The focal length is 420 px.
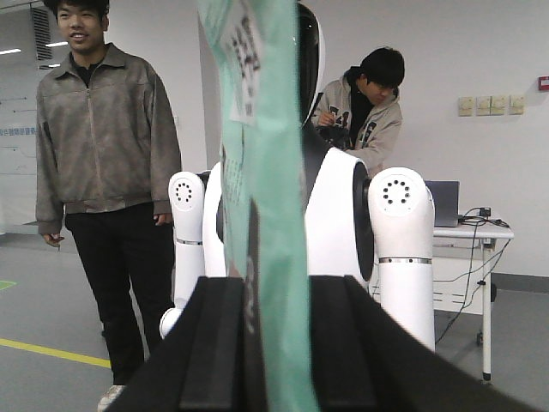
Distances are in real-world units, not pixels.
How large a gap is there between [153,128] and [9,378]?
1599mm

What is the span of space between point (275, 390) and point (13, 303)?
3841 mm

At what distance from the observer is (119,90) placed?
67.31 inches

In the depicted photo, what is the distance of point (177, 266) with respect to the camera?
0.920 metres

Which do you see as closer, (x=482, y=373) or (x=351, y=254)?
(x=351, y=254)

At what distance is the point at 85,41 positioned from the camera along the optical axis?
160.8 cm

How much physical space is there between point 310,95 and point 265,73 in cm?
67.5

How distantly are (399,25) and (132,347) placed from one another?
280.8 centimetres

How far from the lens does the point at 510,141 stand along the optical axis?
3.036 metres

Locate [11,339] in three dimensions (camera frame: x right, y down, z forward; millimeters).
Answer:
(-1654, 929, 2686)

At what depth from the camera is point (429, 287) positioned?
2.238ft

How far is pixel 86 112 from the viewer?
1707mm

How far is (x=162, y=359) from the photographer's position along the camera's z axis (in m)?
0.081

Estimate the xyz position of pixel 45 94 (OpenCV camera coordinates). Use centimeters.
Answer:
(-93.4, -39.7, 174.0)

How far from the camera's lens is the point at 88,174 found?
1.745 metres

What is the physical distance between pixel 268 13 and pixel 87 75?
1.841m

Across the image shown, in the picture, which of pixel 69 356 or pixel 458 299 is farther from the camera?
pixel 69 356

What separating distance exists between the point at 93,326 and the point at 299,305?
3.132 m

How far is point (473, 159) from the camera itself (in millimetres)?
3134

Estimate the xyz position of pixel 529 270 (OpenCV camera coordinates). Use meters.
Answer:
(1.878, 0.580, 3.143)

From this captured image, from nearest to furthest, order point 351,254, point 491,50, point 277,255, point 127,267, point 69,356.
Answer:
point 277,255
point 351,254
point 127,267
point 69,356
point 491,50

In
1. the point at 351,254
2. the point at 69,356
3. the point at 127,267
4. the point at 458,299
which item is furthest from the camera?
the point at 69,356

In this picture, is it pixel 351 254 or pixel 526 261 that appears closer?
pixel 351 254
